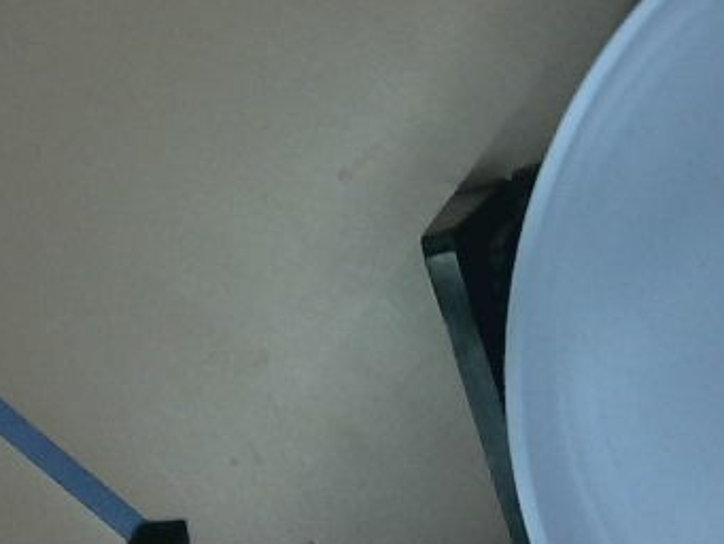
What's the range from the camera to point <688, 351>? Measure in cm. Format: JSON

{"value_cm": 24.1}

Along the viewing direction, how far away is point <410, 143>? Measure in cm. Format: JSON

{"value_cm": 25.3}

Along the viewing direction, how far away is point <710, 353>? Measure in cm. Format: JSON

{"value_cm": 24.2}

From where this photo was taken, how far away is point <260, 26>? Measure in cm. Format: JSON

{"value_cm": 25.4}

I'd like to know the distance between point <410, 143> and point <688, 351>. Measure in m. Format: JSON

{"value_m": 0.087}

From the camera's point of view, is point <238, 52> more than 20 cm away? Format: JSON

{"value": true}

